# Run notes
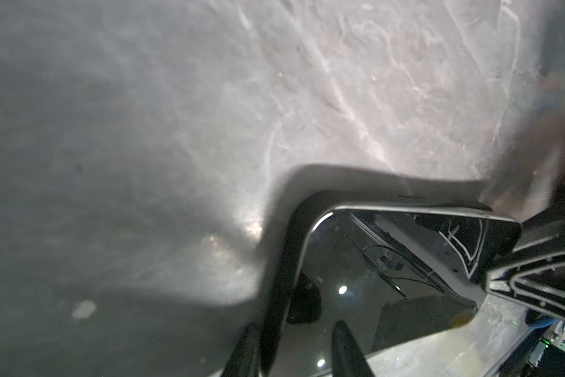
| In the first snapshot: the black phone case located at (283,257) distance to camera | 92 mm. |
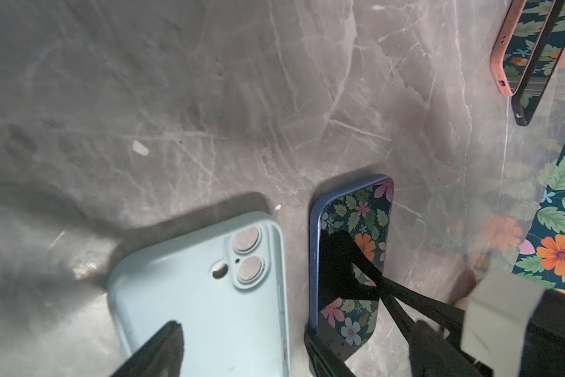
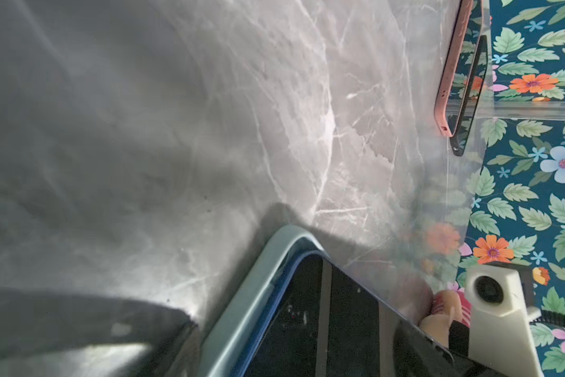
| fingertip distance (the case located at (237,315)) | 24 mm. |
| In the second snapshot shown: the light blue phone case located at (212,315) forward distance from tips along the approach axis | 33 mm. |
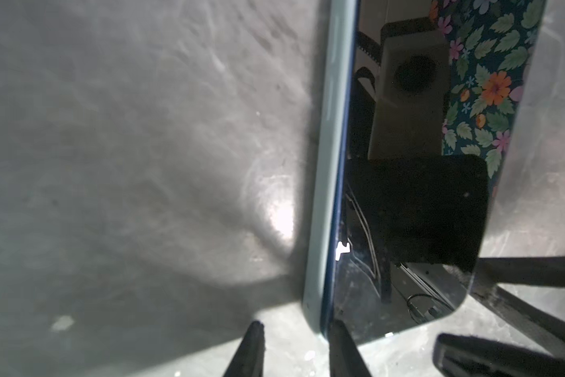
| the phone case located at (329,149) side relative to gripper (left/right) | Right. |
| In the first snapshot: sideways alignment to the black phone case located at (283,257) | Left: 5 mm. |
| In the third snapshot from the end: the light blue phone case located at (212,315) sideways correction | Left: 43 mm. |
